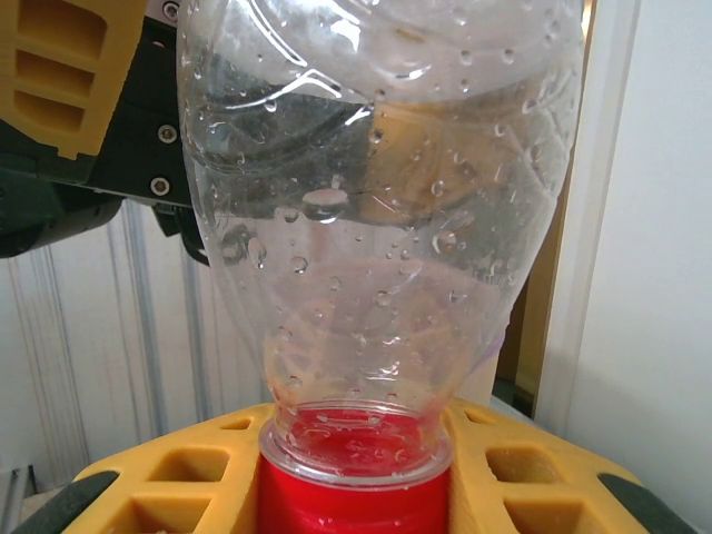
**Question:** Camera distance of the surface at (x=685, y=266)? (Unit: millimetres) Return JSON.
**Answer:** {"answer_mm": 586}

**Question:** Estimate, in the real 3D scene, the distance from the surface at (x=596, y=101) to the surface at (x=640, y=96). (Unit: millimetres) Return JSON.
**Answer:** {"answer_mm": 62}

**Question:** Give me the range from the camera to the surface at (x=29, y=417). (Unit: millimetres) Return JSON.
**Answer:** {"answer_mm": 628}

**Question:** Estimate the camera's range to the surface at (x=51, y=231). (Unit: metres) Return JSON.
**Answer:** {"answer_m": 0.20}

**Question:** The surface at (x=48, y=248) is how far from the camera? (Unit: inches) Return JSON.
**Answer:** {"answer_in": 23}

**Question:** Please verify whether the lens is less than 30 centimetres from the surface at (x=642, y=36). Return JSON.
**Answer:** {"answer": false}

